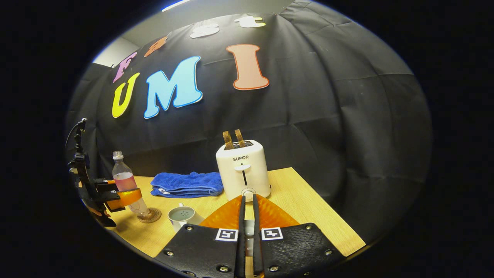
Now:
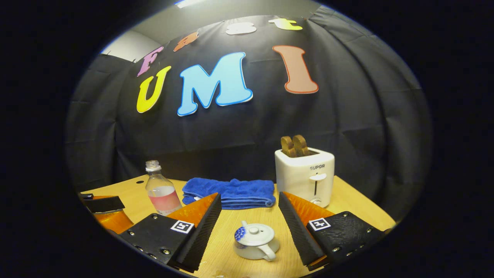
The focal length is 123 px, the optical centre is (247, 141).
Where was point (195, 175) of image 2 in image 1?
[162, 171]
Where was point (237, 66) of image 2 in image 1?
[191, 70]
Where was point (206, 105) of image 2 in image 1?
[165, 108]
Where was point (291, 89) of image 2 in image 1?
[239, 86]
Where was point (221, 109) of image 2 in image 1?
[178, 110]
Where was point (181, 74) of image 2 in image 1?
[147, 80]
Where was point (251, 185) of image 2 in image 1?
[205, 176]
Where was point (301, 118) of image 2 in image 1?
[249, 113]
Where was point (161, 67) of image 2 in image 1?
[132, 74]
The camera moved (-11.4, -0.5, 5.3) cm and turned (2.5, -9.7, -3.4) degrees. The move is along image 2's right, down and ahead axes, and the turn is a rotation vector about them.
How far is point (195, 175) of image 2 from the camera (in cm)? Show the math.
Match in image 1: (162, 171)
Lens distortion: too large to triangulate
Depth: about 52.6 cm
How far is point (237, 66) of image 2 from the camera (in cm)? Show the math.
Match in image 1: (191, 70)
Lens distortion: too large to triangulate
Depth: about 45.3 cm
